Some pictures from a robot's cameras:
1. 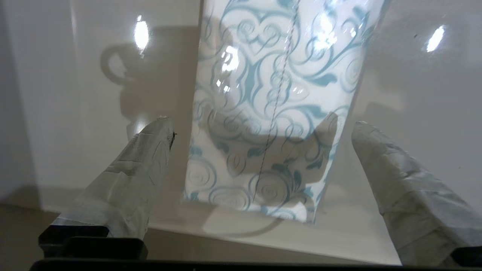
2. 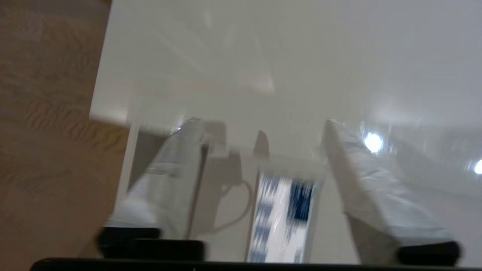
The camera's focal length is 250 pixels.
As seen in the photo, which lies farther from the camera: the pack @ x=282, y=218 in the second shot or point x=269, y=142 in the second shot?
the pack @ x=282, y=218 in the second shot
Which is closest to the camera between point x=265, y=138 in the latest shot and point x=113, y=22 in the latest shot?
point x=265, y=138 in the latest shot
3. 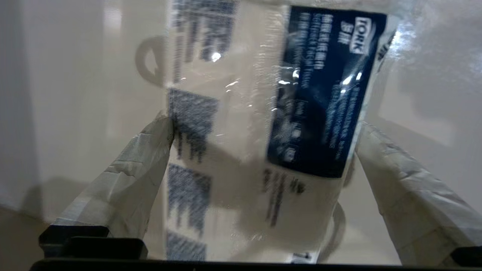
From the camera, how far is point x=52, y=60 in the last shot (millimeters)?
about 195 millimetres
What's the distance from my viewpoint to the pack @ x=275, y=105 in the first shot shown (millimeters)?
about 150 millimetres
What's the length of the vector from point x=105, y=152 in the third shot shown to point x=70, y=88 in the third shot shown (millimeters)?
about 60 millimetres
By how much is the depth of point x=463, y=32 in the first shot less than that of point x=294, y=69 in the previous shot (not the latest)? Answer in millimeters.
107 millimetres
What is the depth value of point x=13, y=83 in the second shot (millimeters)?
about 1111 millimetres
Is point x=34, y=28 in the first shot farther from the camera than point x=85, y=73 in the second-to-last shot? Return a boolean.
false
